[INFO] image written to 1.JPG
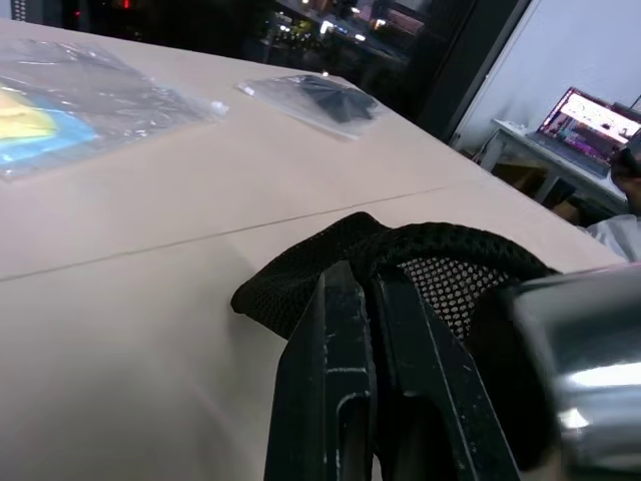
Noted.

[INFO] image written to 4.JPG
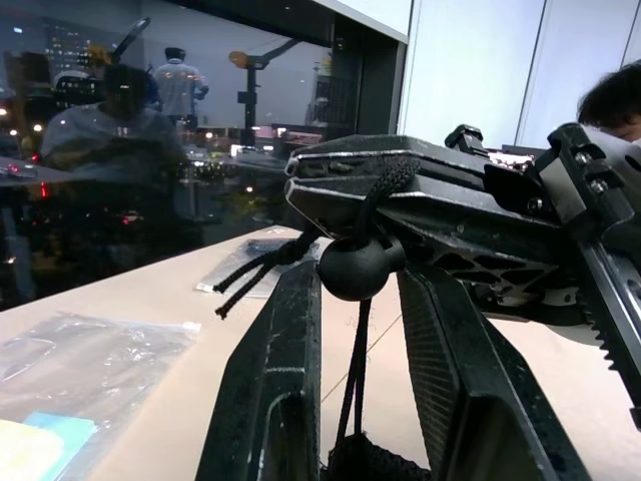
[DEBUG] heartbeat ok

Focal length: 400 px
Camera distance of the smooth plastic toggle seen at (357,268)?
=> 9.0 cm
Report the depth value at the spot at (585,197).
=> 10.0 cm
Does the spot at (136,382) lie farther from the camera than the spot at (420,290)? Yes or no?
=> yes
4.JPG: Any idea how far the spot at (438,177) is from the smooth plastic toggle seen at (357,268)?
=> 3.1 cm
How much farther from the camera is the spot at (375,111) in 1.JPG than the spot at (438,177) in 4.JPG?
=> 53.8 cm
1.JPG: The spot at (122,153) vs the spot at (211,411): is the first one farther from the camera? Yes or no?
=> yes
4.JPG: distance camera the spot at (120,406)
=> 31.9 cm
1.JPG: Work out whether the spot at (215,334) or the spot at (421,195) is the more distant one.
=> the spot at (421,195)
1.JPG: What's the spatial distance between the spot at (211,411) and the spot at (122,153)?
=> 20.4 cm
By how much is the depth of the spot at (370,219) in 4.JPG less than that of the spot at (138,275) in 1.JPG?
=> 10.5 cm
